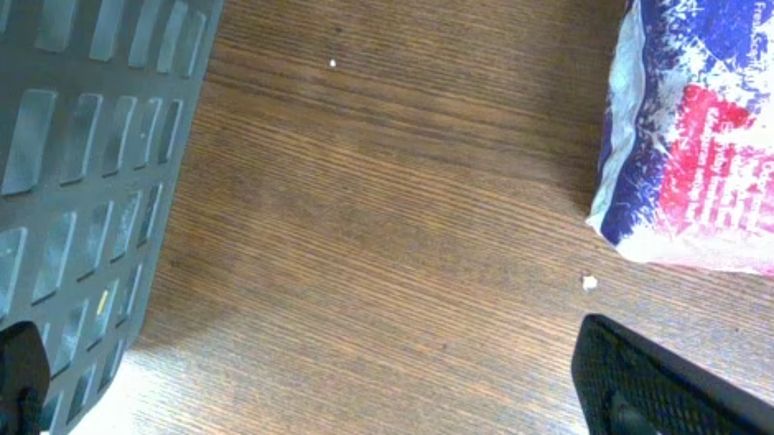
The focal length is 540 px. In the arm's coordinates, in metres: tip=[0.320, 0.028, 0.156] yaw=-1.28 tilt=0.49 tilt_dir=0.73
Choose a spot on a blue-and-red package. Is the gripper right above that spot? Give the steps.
Blue-and-red package: at (717, 198)
Going straight down, the gripper lands at: (390, 224)
Offset right in the picture ≈ 0.112 m
Offset up in the picture ≈ 0.021 m
Picture right, in the arm's axes = (cos(yaw), sin(yaw)) = (cos(-1.28), sin(-1.28)) = (0.287, -0.958)
Picture up, in the arm's axes = (-sin(yaw), cos(yaw)) = (0.958, 0.287)
Move = offset right × picture right + offset up × picture up = 0.112 × (0.287, -0.958) + 0.021 × (0.958, 0.287) = (0.052, -0.101) m
New position = tip + move = (0.320, 0.028) + (0.052, -0.101) = (0.372, -0.073) m
Length of the move = √(0.052² + (-0.101)²) = 0.114 m
Lined up (within 0.02 m)? 0.114 ≥ 0.02, so no
